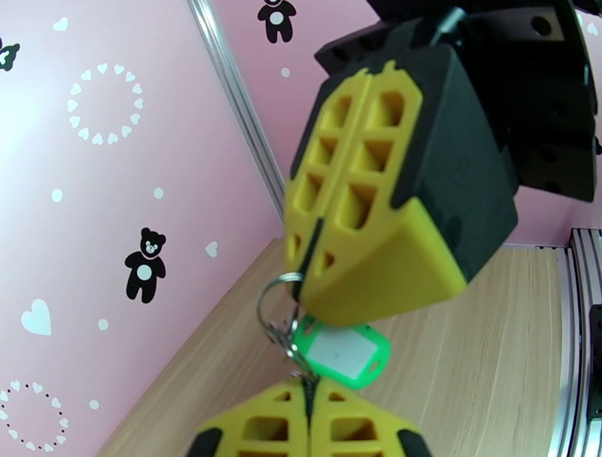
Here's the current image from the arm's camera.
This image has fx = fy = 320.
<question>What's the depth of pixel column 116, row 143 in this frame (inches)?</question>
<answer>roughly 19.9 inches</answer>
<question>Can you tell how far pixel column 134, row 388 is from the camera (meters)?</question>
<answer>roughly 0.519 meters</answer>
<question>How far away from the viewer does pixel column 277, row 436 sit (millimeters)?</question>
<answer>roughly 73 millimeters</answer>
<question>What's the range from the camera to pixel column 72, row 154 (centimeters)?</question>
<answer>roughly 43.2 centimeters</answer>
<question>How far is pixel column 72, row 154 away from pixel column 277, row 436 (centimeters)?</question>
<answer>roughly 58.9 centimeters</answer>
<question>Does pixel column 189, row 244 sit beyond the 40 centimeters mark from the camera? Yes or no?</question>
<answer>yes</answer>
